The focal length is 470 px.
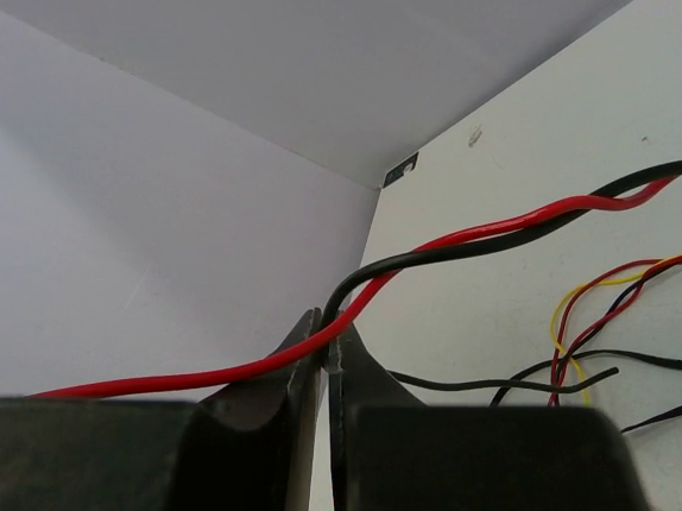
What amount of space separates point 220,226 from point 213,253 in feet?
0.159

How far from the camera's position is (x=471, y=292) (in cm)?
49.0

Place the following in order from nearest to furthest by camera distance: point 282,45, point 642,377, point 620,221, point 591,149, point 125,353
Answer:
point 642,377 → point 620,221 → point 591,149 → point 282,45 → point 125,353

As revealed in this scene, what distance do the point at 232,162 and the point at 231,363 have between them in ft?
1.122

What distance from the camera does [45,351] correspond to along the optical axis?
0.645 metres

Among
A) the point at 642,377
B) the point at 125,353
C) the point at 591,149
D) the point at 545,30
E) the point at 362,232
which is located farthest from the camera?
the point at 362,232

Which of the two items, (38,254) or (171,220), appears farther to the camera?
(171,220)

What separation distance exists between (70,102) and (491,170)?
63.6 centimetres

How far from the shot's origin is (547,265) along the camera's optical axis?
0.405m

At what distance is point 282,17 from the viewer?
0.595 meters

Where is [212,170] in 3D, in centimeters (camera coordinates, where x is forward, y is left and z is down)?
(79.7, 21.8, -14.4)

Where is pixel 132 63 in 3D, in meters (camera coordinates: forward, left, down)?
(0.750, 0.332, -0.305)

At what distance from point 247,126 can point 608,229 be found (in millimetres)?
635

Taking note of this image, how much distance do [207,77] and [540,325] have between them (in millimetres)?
615

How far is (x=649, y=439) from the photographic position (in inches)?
10.65

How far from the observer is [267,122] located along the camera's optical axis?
80.7 centimetres

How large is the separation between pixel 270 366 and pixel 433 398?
417mm

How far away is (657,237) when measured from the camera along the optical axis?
1.044ft

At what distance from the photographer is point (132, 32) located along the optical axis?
0.686 meters

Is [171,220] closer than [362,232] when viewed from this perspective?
Yes

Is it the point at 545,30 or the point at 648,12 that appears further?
the point at 545,30

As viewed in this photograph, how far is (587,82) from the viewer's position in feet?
1.478

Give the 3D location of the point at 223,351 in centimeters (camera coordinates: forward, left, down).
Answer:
(74.1, 18.7, 15.3)
